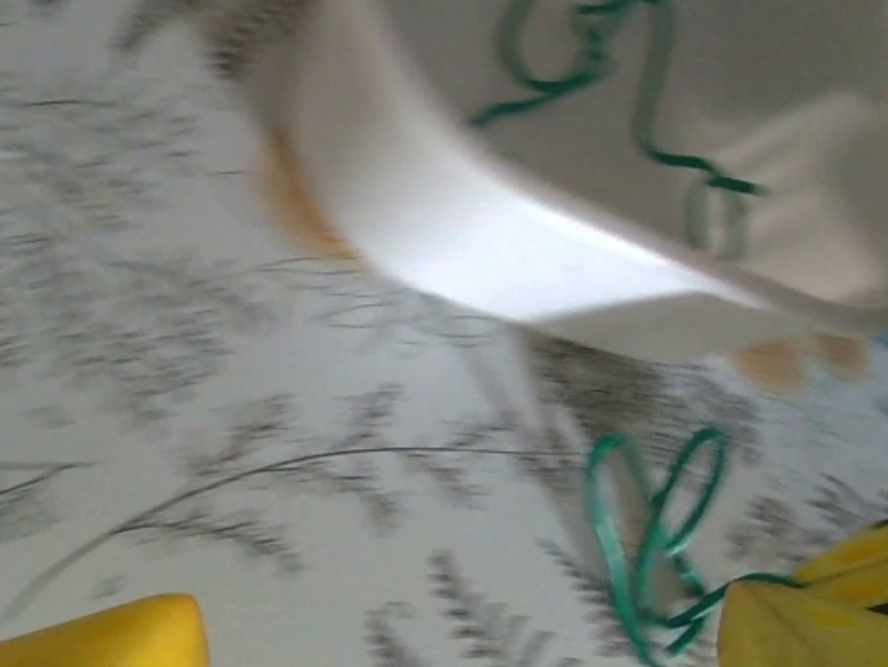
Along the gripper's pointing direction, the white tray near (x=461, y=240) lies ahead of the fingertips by 6.5 centimeters.
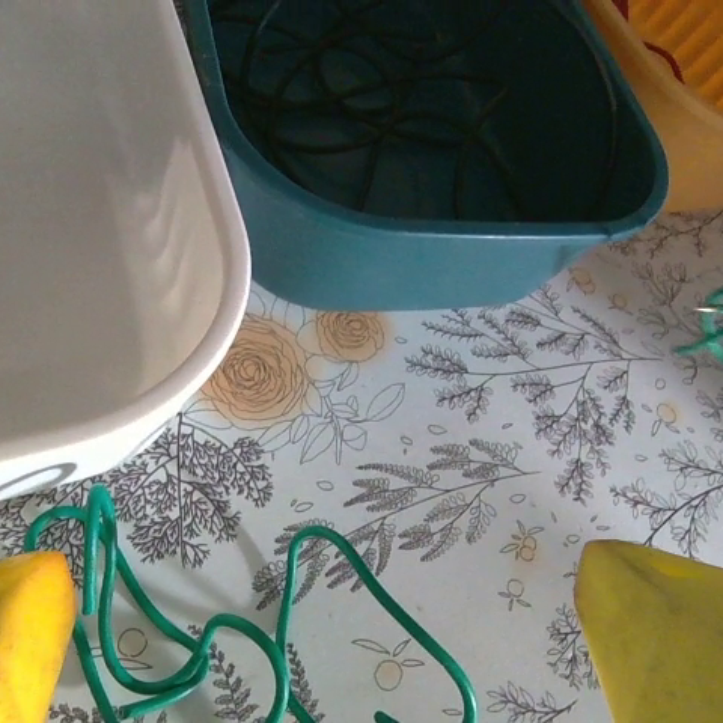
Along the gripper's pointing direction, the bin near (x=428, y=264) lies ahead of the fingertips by 10.5 centimeters.
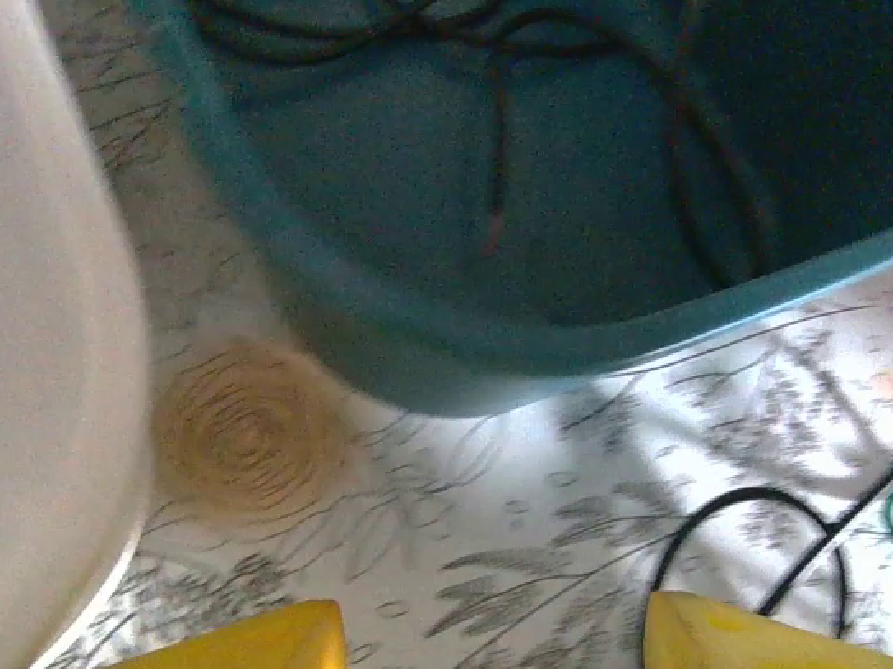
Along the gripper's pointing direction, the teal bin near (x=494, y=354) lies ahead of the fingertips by 0.5 centimeters.
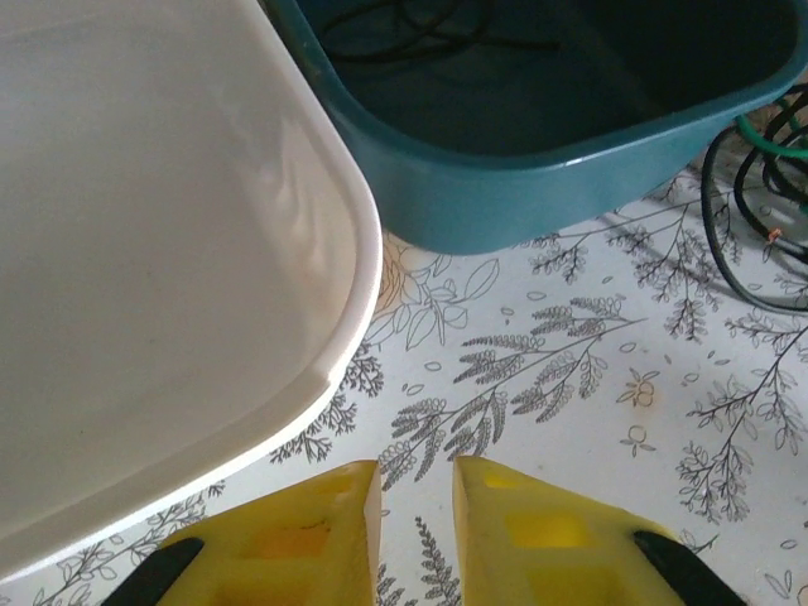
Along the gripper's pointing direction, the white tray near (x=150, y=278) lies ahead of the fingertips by 9.1 centimeters.
